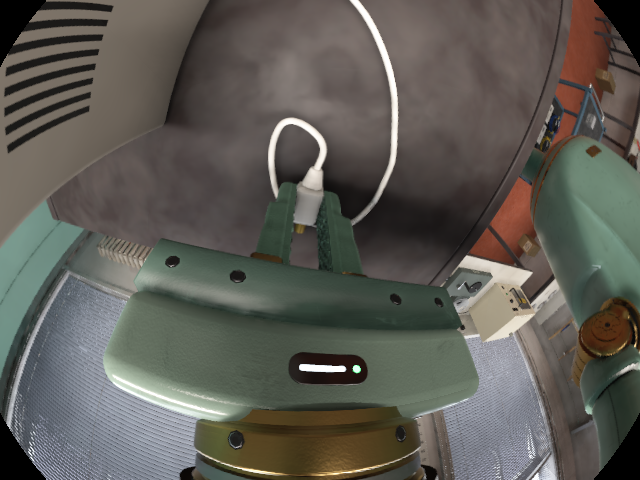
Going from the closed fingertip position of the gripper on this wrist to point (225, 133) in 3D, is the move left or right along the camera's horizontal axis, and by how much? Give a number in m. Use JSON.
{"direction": "left", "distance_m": 0.053}

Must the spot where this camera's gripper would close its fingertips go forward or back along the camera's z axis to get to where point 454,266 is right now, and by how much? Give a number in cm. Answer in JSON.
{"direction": "forward", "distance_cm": 6.5}

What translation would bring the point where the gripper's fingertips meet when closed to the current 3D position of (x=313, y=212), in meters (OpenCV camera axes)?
(0.005, 0.010, -0.007)

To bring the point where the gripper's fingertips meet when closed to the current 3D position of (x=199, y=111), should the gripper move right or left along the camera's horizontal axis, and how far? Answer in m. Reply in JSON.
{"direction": "left", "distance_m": 0.069}

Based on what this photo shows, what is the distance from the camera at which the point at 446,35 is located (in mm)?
79

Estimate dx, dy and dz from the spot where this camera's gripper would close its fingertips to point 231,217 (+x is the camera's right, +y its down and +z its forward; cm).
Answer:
(-6.2, 1.0, 1.6)

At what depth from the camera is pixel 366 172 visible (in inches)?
5.77

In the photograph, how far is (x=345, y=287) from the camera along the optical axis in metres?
0.067

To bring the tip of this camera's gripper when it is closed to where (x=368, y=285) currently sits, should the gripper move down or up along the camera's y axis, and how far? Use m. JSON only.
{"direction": "down", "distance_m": 0.043}

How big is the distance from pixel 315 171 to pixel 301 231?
1.84 inches

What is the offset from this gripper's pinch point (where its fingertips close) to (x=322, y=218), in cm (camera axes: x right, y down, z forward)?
(1.0, 1.6, -2.1)

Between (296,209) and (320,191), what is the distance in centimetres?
2.0

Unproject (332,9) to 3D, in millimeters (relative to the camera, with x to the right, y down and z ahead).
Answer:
(7, -132, 75)

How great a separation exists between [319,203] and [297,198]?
0.015 meters

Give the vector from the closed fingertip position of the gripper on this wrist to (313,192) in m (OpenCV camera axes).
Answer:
(0.005, -0.001, -0.015)

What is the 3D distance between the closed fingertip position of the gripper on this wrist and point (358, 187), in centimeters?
3.8

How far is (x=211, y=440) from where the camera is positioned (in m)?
0.027

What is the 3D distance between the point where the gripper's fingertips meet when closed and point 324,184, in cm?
1.6

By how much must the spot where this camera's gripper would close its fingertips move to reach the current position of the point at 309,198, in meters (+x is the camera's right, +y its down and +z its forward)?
(0.002, 0.002, -0.014)

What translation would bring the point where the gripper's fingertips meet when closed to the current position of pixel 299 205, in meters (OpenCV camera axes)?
(-0.004, 0.006, -0.011)
